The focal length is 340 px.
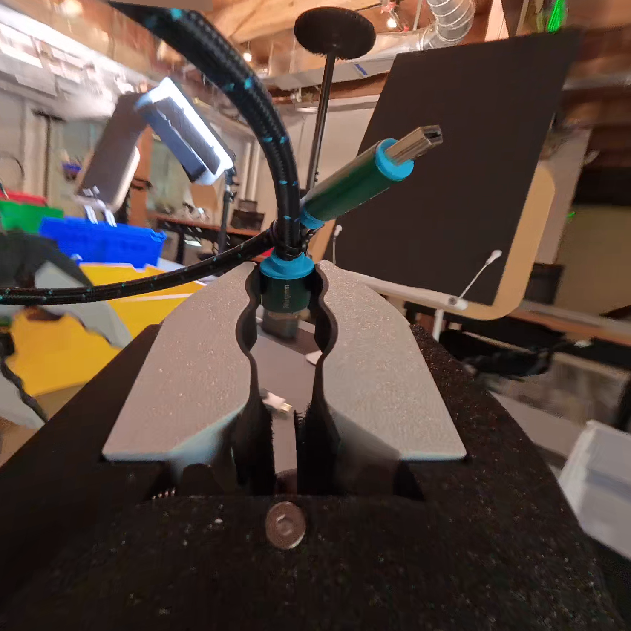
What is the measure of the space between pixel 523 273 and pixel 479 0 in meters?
3.770

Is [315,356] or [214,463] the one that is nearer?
[214,463]

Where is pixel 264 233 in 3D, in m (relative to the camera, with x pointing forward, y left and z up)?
(0.114, 0.018, 0.029)

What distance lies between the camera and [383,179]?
0.091 meters

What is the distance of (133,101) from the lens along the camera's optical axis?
1137mm

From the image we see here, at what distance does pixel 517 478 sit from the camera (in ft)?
0.216

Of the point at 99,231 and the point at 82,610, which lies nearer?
the point at 82,610

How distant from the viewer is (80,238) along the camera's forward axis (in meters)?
0.818

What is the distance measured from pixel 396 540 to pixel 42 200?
87.96 inches

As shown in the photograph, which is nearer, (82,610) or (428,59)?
(82,610)

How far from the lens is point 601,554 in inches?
9.12

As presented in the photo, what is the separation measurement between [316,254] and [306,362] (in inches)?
7.84

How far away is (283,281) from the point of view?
0.389 feet

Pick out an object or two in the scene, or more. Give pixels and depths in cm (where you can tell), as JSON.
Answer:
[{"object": "blue bin", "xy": [104, 242], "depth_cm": 84.1}, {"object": "green HDMI plug", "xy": [284, 292], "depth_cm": 12.4}, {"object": "yellow bin", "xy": [59, 348], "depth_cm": 35.2}, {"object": "braided black cable", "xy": [236, 87]}]

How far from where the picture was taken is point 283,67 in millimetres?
3696

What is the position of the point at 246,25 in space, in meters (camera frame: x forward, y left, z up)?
(3.621, 0.803, 3.359)

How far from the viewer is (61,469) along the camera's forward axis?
0.195 ft
